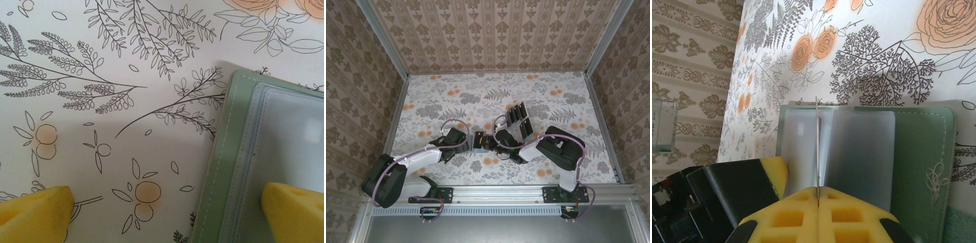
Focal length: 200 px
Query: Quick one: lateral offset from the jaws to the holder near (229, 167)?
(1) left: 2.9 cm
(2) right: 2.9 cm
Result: 2
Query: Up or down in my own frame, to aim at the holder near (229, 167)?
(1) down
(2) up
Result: 2
